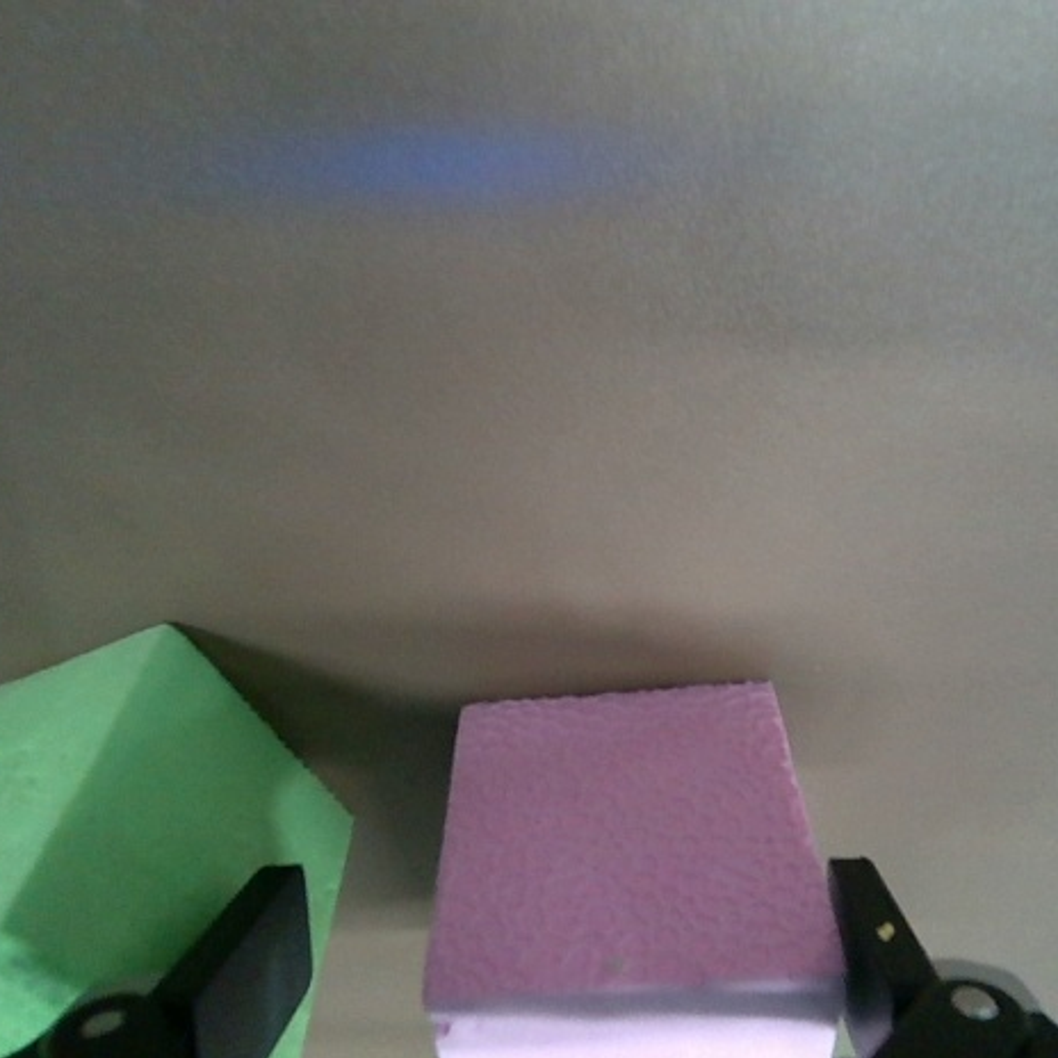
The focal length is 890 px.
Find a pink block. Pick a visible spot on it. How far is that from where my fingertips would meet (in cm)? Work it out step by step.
Where the fingertips would meet: at (569, 872), depth ≈ 16.4 cm
Pink block: at (630, 849), depth ≈ 13.6 cm
Ahead = object depth − fingertip depth = 13.6 − 16.4 = -2.8 cm
Right of the fingertips ≈ 1.1 cm
Down from the fingertips ≈ -1.4 cm
Distance = √(ahead² + right² + down²) = √((-2.8)² + 1.1² + (-1.4)²) = 3.3 cm
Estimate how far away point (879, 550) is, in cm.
15.1
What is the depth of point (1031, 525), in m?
0.15
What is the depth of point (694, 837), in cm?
13.8
